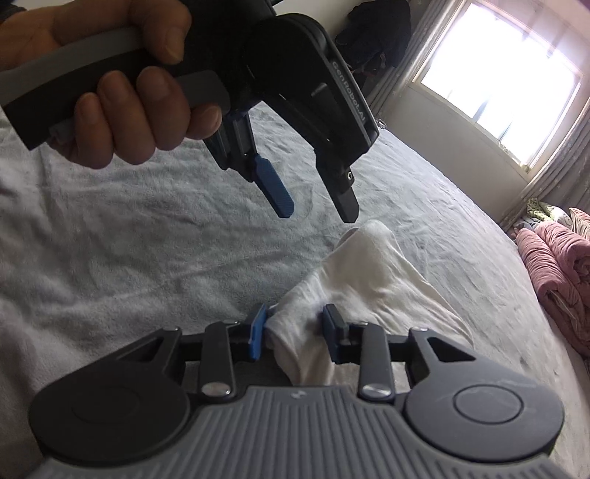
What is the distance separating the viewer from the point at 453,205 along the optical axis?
75.0 centimetres

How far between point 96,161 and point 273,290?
12.5 centimetres

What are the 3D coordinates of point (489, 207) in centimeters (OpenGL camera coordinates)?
(166.7, 32.7, -193.4)

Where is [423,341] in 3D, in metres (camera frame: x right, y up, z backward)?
(0.040, -0.030, -0.076)

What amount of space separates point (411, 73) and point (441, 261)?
2407 mm

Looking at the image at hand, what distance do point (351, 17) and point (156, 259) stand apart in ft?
8.662

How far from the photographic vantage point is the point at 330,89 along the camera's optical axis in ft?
0.327

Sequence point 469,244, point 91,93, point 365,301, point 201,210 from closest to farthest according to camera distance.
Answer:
1. point 91,93
2. point 365,301
3. point 201,210
4. point 469,244

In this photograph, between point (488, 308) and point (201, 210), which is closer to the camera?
point (201, 210)

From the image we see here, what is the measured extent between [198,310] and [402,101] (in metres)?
2.636

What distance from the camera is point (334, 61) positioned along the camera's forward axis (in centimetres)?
9.3

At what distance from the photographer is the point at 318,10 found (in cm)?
157.4

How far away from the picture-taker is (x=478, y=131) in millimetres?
1863

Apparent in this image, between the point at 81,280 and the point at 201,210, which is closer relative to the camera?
the point at 81,280

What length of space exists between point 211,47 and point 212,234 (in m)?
0.119

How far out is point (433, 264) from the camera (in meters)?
0.326

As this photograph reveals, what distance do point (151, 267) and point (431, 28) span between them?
9.084 feet

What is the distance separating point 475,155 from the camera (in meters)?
1.932

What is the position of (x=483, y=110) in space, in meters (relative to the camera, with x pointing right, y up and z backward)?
(1.700, 1.224, -1.850)

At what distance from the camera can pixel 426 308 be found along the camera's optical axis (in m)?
0.192

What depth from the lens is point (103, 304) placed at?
0.352 feet

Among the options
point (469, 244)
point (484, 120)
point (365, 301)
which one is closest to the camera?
point (365, 301)

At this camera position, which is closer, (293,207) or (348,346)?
(348,346)
